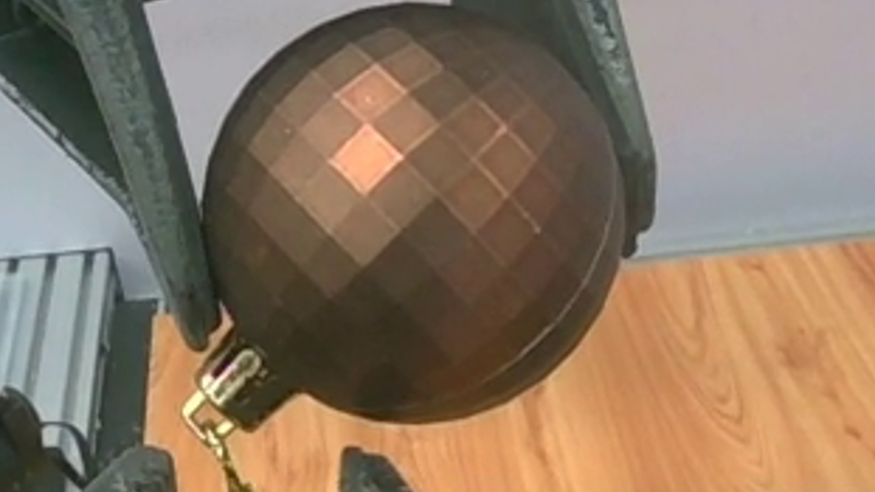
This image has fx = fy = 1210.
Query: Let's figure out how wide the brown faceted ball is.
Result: It measures about 45 mm.
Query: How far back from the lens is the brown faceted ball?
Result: It's 118 mm away.
